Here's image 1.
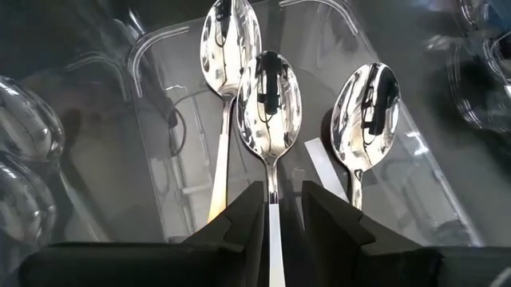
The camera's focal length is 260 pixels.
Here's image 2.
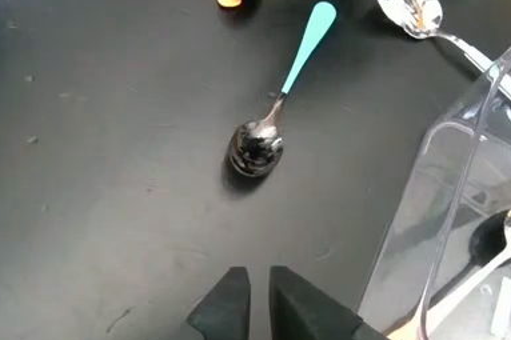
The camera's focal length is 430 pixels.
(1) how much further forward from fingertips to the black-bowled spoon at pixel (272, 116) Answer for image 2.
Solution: about 204 millimeters
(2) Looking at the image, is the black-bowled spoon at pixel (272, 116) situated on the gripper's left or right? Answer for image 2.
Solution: right
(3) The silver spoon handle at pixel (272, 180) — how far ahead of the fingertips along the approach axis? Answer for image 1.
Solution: about 19 millimeters
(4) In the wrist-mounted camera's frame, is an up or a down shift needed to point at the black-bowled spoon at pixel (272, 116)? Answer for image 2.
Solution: up
